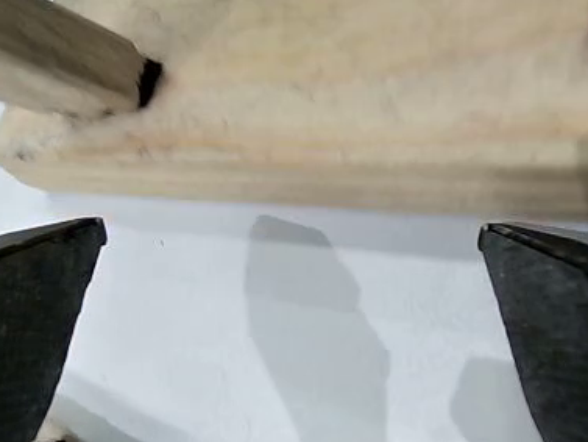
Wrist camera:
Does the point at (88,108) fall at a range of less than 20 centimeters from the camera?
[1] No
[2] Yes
2
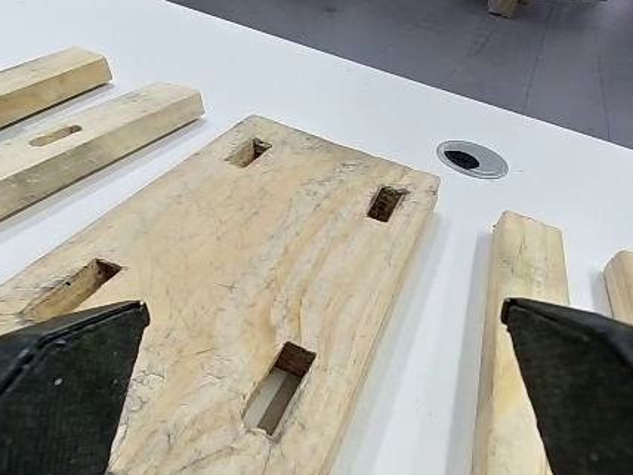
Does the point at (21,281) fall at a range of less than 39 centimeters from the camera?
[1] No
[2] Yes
2
